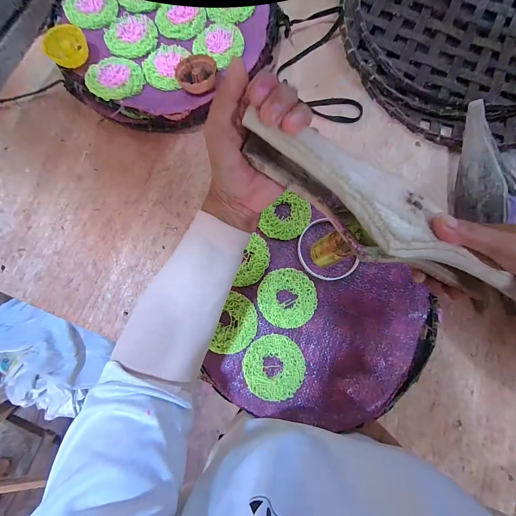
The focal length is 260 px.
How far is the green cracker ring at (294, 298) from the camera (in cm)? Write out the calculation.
Edge pixels: (286, 267), (286, 329)
Real size ≈ 8.5 cm
Size in pixels = 329 − 267 = 62 px
Depth = focal length × real size ÷ size in pixels = 260 × 8.5 ÷ 62 = 35.6 cm
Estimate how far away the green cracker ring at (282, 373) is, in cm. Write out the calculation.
Edge pixels: (274, 334), (274, 402)
Real size ≈ 8.9 cm
Size in pixels = 402 − 334 = 68 px
Depth = focal length × real size ÷ size in pixels = 260 × 8.9 ÷ 68 = 34.0 cm
